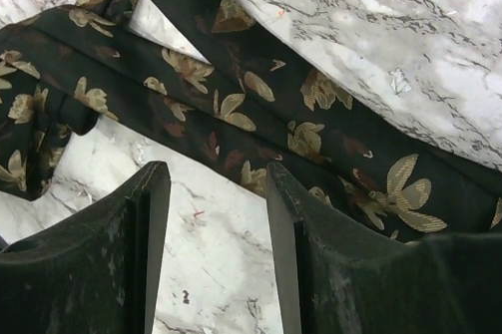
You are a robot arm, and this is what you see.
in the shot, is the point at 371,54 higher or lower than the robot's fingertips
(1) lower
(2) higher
2
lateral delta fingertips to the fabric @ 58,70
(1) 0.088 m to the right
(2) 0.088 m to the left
2
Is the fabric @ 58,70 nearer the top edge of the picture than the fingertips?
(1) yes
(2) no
1
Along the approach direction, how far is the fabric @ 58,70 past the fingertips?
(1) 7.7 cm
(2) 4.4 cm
1
